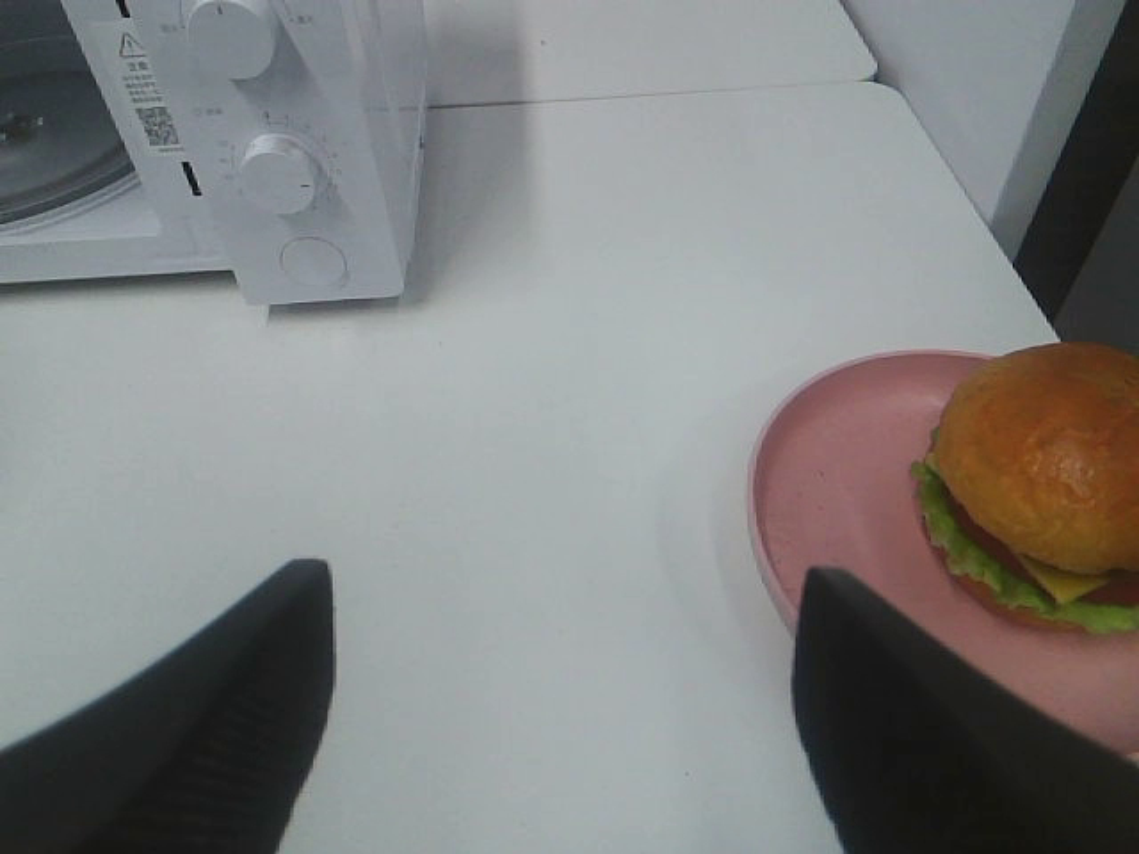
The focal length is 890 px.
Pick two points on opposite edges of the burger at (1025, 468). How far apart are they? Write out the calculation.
Physical size ≈ 11.4 cm
Endpoints: (1025, 349), (1025, 621)
Size in the image = 621 - 349 = 272 px
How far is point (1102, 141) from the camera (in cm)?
50.9
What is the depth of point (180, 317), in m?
0.529
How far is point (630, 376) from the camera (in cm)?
47.9
